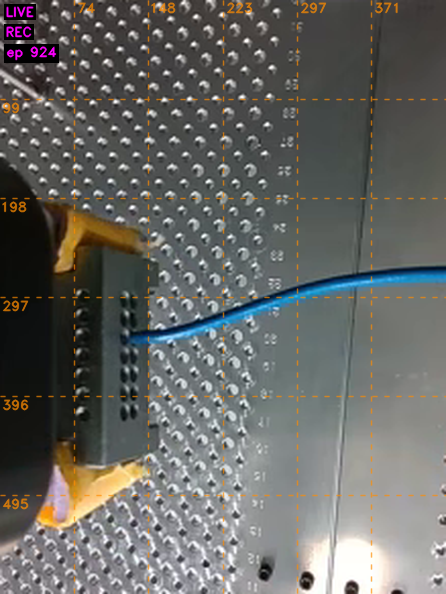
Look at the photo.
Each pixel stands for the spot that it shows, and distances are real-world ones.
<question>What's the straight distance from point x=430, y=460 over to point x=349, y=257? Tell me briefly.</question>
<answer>About 14.7 cm.</answer>
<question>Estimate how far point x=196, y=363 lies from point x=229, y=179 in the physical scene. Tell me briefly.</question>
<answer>Estimated: 13.6 cm.</answer>
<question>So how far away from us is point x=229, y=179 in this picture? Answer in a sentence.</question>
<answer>The camera is 45.6 cm from point x=229, y=179.</answer>
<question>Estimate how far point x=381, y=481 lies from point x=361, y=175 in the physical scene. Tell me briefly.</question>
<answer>Close to 20.8 cm.</answer>
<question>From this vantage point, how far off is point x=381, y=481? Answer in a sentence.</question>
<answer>It's about 41.0 cm away.</answer>
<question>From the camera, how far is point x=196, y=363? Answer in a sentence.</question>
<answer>It's 45.3 cm away.</answer>
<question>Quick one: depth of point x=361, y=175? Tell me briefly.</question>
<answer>Looks like 43.0 cm.</answer>
